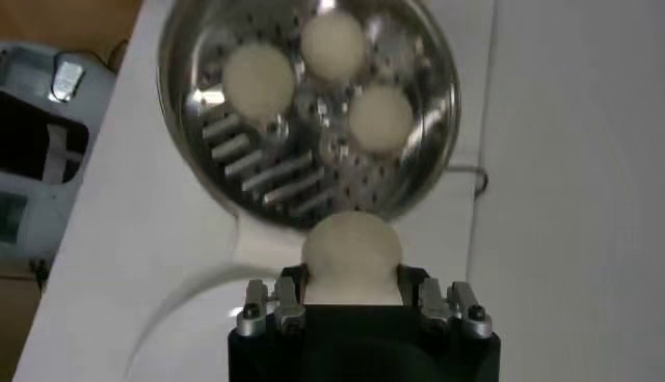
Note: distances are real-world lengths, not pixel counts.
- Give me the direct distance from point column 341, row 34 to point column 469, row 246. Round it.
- 40 cm
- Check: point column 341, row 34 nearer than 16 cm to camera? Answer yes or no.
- No
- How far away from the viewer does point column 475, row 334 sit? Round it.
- 14 cm
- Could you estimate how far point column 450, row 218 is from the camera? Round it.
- 57 cm
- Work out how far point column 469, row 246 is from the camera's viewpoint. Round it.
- 57 cm
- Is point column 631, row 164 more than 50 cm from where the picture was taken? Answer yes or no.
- Yes
